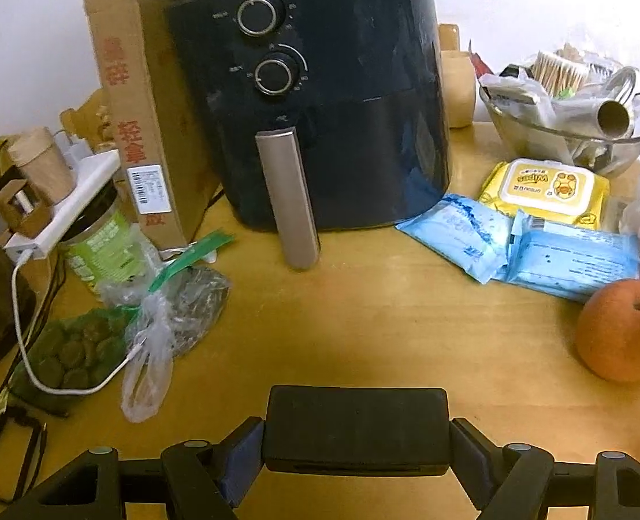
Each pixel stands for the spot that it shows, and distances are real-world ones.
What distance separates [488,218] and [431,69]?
156 millimetres

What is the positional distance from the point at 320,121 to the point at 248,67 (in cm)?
8.1

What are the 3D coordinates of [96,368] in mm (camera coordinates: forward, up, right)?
(376, -99, -222)

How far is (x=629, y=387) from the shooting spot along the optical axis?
0.264m

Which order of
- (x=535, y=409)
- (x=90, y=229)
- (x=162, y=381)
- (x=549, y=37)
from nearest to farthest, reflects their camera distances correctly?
(x=535, y=409), (x=162, y=381), (x=90, y=229), (x=549, y=37)

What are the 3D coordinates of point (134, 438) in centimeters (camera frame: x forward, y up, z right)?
(33.4, -15.0, -16.8)

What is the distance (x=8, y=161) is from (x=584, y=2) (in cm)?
128.1

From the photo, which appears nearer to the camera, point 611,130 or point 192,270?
point 611,130

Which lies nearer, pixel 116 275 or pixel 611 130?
pixel 611 130

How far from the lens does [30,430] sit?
14.38 inches

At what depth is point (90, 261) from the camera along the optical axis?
0.441 meters

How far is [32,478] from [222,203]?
1.353ft

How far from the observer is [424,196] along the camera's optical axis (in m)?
0.437

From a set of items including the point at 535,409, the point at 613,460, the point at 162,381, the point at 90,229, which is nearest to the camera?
the point at 613,460

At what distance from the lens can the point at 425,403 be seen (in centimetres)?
13.4

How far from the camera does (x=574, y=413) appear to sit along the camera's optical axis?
0.264 m

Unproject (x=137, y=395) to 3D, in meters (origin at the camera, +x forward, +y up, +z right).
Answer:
(0.360, -0.119, -0.171)

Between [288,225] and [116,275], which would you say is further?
[116,275]

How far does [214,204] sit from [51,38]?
2.162 feet

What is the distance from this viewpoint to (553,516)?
207 millimetres

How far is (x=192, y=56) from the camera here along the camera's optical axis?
0.361 meters

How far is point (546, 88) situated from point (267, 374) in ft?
1.565

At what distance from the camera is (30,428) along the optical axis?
0.367 m
